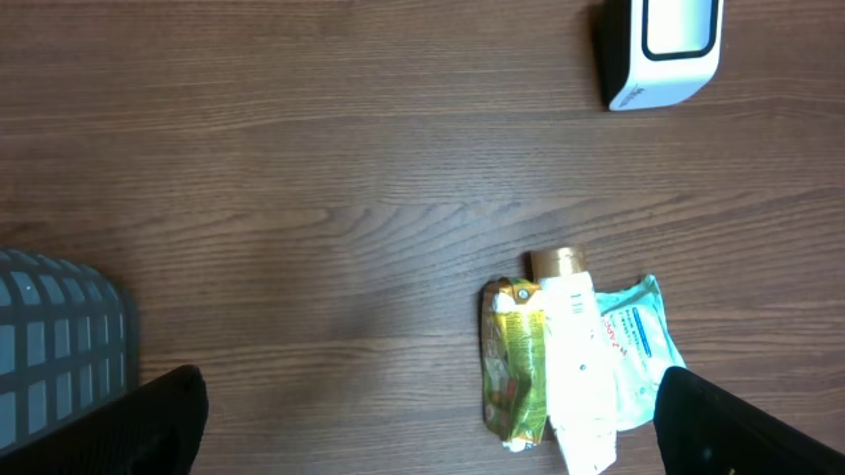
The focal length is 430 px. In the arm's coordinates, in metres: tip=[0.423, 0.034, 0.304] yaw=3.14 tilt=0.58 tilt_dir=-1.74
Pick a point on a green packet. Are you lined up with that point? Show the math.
Green packet: pixel (511, 308)
Going straight down, the gripper lands at: (385, 311)
Error right in the picture ~ 0.104 m
Error up in the picture ~ 0.006 m
Picture right, in the arm's axes = (cos(yaw), sin(yaw)) = (cos(3.14), sin(3.14)) = (-1.000, 0.002)
Picture up, in the arm's axes = (-sin(yaw), cos(yaw)) = (-0.002, -1.000)
Move = error right * picture right + error up * picture up = 0.104 * (-1.000, 0.002) + 0.006 * (-0.002, -1.000) = (-0.104, -0.006) m
Goal = tip + move = (0.423, 0.034) + (-0.104, -0.006) = (0.319, 0.028) m
Distance to move = sqrt((-0.104)**2 + (-0.006)**2) = 0.104 m
Lined up (within 0.02 m)? 0.104 >= 0.02, so no
